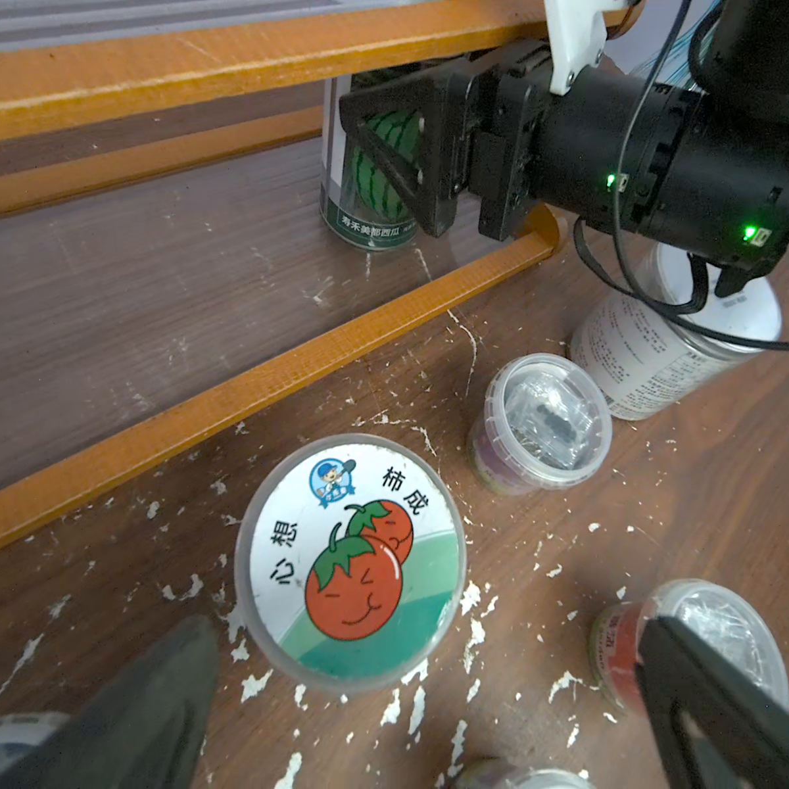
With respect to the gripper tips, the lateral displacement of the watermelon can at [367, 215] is 35 mm to the left.
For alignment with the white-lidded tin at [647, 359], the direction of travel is right.
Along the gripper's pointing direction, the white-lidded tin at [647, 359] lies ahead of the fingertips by 187 mm.
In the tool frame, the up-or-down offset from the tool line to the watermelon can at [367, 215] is 54 mm up.
